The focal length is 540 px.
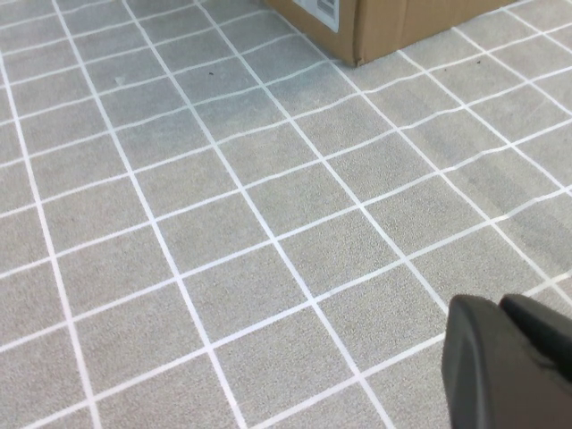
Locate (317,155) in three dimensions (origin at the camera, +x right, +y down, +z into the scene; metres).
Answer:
(0.019, -0.040, 0.302)

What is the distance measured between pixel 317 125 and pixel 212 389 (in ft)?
0.552

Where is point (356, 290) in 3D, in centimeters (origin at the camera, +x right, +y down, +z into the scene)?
(3.3, 2.9, 24.4)

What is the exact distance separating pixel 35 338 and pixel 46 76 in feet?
0.657

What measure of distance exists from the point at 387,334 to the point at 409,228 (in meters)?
0.061

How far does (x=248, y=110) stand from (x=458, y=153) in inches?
4.93

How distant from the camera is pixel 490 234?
26.2cm

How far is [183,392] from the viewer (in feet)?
0.709

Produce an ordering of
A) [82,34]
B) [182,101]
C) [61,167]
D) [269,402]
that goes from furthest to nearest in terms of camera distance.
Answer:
1. [82,34]
2. [182,101]
3. [61,167]
4. [269,402]

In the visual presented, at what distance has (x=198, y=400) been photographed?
214 millimetres

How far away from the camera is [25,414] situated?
0.213 meters

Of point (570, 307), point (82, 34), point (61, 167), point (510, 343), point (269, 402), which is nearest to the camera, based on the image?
point (510, 343)

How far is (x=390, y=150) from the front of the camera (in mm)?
303

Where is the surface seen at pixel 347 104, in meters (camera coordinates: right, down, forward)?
(0.039, -0.075, 0.331)

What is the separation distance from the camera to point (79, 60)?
371 millimetres

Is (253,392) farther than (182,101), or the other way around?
(182,101)

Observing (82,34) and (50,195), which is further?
(82,34)

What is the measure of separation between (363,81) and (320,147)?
0.221 feet

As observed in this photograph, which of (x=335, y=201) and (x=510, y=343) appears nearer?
(x=510, y=343)

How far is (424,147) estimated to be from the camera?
0.304 meters

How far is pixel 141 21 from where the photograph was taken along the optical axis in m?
0.401

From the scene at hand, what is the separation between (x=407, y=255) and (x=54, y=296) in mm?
164

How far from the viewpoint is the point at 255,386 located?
0.710 feet
